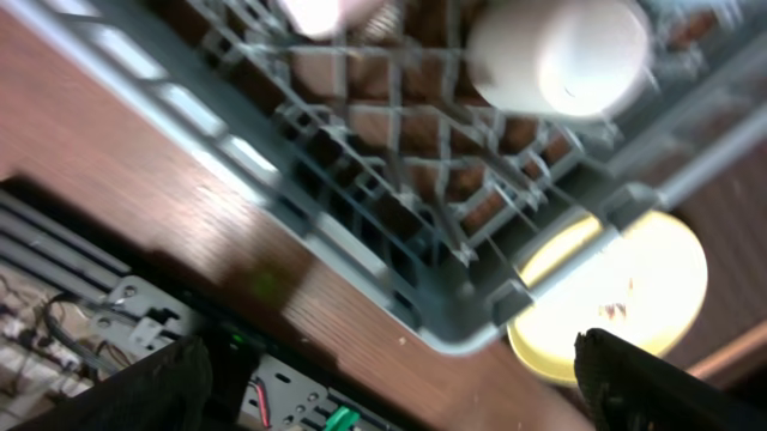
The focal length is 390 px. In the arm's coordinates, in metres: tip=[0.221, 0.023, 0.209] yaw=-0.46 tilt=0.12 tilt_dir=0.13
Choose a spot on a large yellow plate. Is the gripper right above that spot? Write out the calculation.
Large yellow plate: pixel (632, 293)
Going straight down, the gripper lands at: (356, 156)
Offset right in the picture ~ 0.256 m
Offset up in the picture ~ -0.133 m
Picture right, in the arm's axes = (cos(yaw), sin(yaw)) = (cos(-0.46), sin(-0.46)) = (0.896, -0.444)
Picture up, in the arm's axes = (-sin(yaw), cos(yaw)) = (0.444, 0.896)
Move = offset right * picture right + offset up * picture up = 0.256 * (0.896, -0.444) + (-0.133) * (0.444, 0.896) = (0.170, -0.233) m
Goal = tip + move = (0.221, 0.023) + (0.170, -0.233) = (0.391, -0.210) m
Distance to move = sqrt(0.170**2 + (-0.233)**2) = 0.288 m
Lined up (within 0.02 m)? 0.288 >= 0.02, so no
